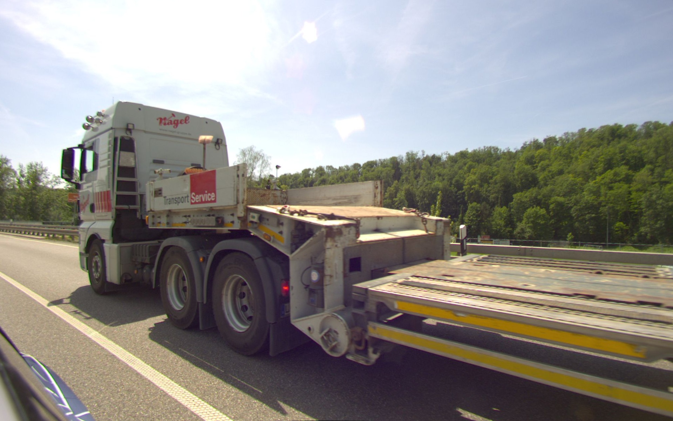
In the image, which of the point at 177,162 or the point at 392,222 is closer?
the point at 392,222

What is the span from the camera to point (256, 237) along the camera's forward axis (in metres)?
3.97

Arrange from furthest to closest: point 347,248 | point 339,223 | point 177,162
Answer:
point 177,162 → point 347,248 → point 339,223

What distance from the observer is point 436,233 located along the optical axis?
94.8 inches

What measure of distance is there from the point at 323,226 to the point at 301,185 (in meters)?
0.42

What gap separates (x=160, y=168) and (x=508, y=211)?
4.97 m

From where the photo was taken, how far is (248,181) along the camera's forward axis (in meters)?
3.45

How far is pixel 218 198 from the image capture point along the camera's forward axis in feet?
20.0

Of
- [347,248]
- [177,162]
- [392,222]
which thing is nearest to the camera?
[392,222]

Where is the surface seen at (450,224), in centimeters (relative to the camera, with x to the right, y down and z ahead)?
(75, 9, 220)

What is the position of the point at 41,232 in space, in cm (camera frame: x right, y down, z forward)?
(-2060, 162, 2490)

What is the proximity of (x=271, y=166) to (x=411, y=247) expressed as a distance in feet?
4.86

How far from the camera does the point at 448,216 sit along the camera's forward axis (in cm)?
238

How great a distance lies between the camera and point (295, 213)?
3.22 meters

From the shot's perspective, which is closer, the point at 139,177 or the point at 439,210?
the point at 439,210

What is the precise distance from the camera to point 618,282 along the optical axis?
8.34 feet

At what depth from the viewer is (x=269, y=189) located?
325 cm

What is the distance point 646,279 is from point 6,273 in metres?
12.9

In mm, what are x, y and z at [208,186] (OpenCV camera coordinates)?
(-2150, -393, 6118)

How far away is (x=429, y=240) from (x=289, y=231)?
4.19 ft

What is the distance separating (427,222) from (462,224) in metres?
0.23

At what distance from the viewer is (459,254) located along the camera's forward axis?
7.52ft

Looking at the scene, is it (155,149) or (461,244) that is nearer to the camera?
(461,244)
